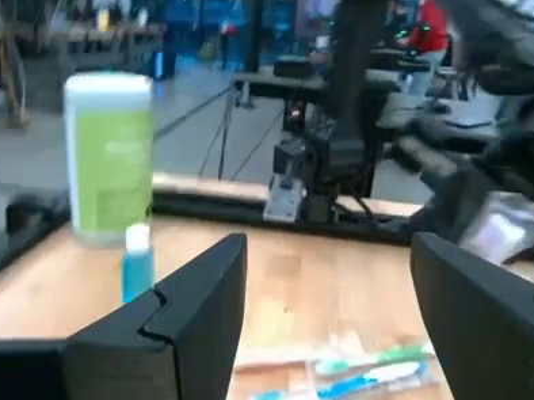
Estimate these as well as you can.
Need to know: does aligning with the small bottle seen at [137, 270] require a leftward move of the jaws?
yes
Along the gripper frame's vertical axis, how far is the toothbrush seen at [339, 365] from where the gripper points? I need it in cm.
26.1 down
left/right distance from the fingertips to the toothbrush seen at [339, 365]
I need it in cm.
3.9 to the right
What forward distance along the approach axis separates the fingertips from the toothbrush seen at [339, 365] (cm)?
23.3
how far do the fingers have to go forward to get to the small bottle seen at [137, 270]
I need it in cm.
29.3
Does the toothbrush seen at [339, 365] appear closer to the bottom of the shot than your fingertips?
yes
